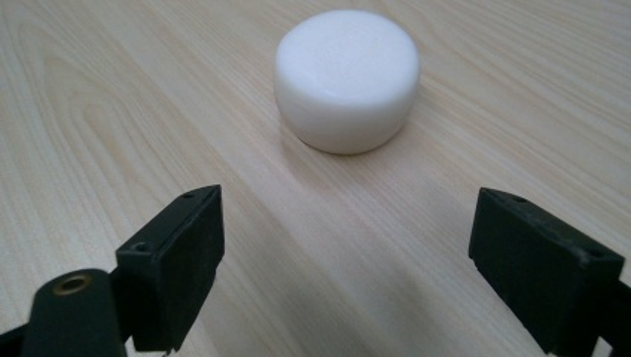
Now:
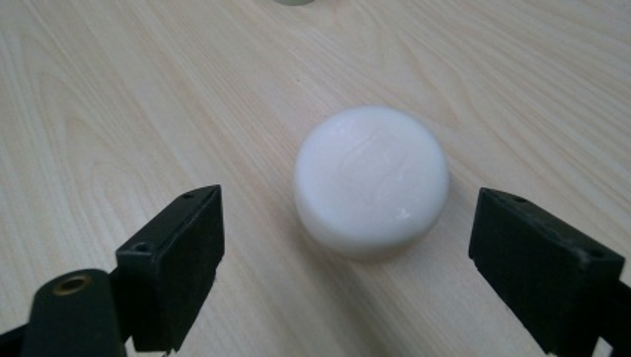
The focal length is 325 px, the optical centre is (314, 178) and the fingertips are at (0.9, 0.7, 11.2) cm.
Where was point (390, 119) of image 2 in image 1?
[363, 17]
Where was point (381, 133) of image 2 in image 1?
[356, 24]
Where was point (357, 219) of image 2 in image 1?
[337, 89]
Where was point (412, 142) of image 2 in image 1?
[384, 32]
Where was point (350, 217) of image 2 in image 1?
[330, 88]
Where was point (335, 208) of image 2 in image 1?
[315, 79]
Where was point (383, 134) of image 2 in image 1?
[358, 25]
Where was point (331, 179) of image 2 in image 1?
[310, 60]
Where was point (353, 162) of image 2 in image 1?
[331, 47]
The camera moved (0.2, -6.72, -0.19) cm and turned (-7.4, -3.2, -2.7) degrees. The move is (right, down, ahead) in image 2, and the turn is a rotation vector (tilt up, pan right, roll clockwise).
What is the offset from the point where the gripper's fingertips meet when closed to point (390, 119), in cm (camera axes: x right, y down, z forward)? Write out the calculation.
Match in image 1: (363, 17)
Lens distortion: small
Corrected for the turn = (363, 17) rotated by (7.4, 3.2, 2.7) degrees = (396, -38)
Shift in y = -38 - 119 = -157 px
Pixels from centre = -38 - 178 = -216 px
Depth = (focal length * move down - pixels from centre * move ahead) / shift = (325 * (-6.72) - (-216) * (-0.19)) / (-157) = (-2184 - 41.04) / (-157) = -2225.04 / (-157) = 14.2 cm
Right of the camera = (x - centre x) * depth / focal length = (390 - 314) * 14.2 / 325 = 3.3 cm
Down from the camera = (y - centre y) * depth / focal length = (119 - 178) * 14.2 / 325 = -2.6 cm
Offset = (right, down, depth) - fingertips = (3.3, -2.6, 14.2) - (0.9, 0.7, 11.2) = (2.4, -3.3, 3.0) cm
Between the fingers? no
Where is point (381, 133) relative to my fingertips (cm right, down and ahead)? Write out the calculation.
Match in image 1: (356, 24)
Lens distortion: small
Corrected for the turn = (356, 24) rotated by (7.4, 3.2, 2.7) degrees = (387, -30)
Shift in y = -30 - 133 = -163 px
Pixels from centre = -30 - 178 = -208 px
Depth = (focal length * move down - pixels from centre * move ahead) / shift = (325 * (-6.72) - (-208) * (-0.19)) / (-163) = (-2184 - 39.52) / (-163) = -2223.52 / (-163) = 13.6 cm
Right of the camera = (x - centre x) * depth / focal length = (381 - 314) * 13.6 / 325 = 2.8 cm
Down from the camera = (y - centre y) * depth / focal length = (133 - 178) * 13.6 / 325 = -1.9 cm
Offset = (right, down, depth) - fingertips = (2.8, -1.9, 13.6) - (0.9, 0.7, 11.2) = (1.9, -2.6, 2.4) cm
Between the fingers? no
